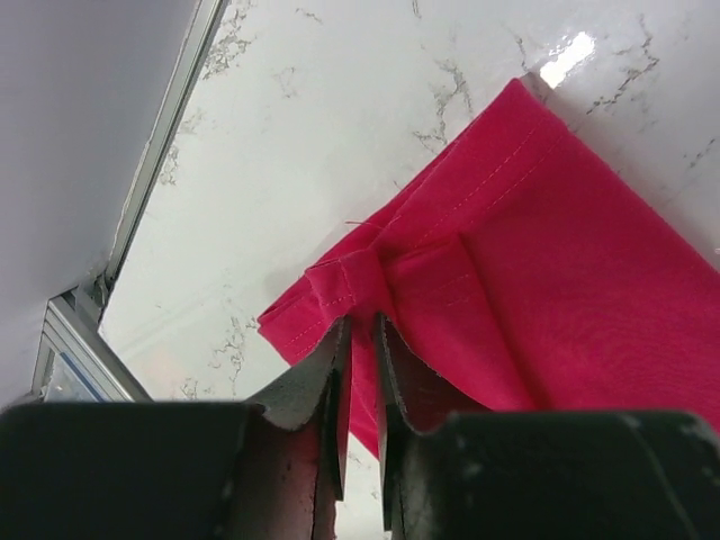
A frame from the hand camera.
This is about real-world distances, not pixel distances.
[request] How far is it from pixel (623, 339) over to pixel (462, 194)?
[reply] 6.5cm
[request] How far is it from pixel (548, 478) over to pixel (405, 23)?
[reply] 13.4cm
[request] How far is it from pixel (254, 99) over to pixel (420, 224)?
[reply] 8.7cm
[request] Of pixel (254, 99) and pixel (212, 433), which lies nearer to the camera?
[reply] pixel (212, 433)
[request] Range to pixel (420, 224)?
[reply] 14.3cm
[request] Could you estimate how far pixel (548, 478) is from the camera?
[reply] 3.0cm
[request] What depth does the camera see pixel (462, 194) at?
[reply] 13.3cm
